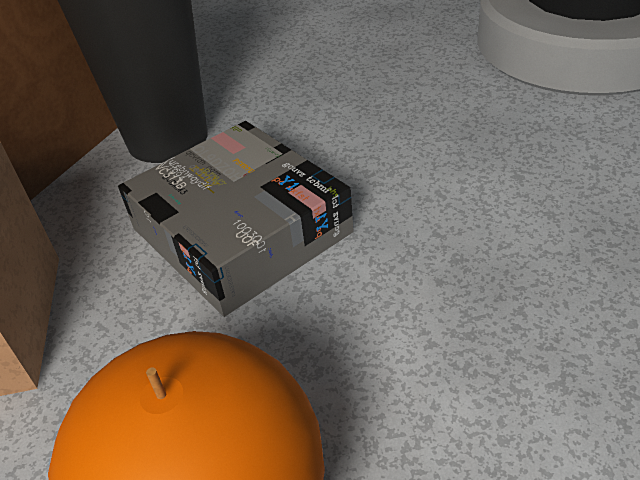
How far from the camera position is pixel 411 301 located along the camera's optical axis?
0.278 metres

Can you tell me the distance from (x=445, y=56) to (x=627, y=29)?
11.1 cm

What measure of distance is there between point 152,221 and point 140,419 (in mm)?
143

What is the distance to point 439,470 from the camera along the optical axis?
0.728ft

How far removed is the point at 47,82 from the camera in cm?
34.5

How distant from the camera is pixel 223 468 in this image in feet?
0.519

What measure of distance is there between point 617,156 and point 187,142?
0.232 meters

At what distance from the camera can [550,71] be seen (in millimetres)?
379

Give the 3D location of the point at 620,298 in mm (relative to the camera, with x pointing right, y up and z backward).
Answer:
(125, -24, -270)

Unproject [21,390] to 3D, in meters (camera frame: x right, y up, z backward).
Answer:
(-0.119, -0.060, -0.259)

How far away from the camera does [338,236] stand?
12.05 inches

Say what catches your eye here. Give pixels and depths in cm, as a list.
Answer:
- box (238, 213): 28.5 cm

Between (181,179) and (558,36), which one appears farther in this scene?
(558,36)

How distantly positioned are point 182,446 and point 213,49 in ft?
1.196

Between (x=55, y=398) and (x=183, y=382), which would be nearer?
(x=183, y=382)

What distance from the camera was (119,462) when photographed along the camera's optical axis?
0.519 ft

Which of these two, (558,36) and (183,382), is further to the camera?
(558,36)

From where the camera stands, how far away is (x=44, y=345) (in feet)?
0.906
